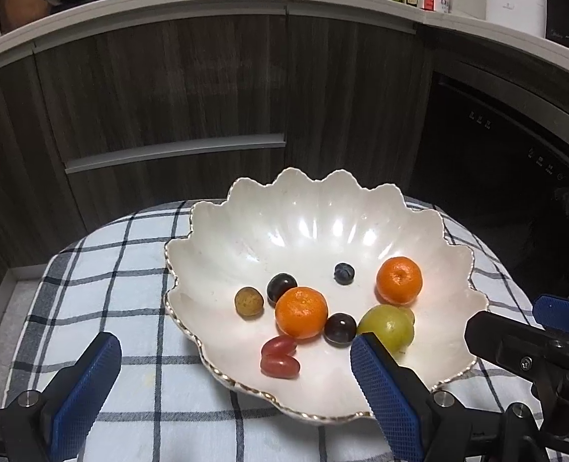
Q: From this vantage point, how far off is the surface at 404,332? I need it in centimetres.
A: Close to 22.0cm.
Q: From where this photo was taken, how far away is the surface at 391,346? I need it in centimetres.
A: Looks like 21.6cm.
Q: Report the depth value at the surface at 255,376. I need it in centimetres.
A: That's 20.9cm.
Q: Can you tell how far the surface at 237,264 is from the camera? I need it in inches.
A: It's about 12.1in away.
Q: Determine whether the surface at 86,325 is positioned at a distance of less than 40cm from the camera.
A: yes
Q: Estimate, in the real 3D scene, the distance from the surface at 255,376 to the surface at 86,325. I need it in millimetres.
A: That's roughly 170mm.
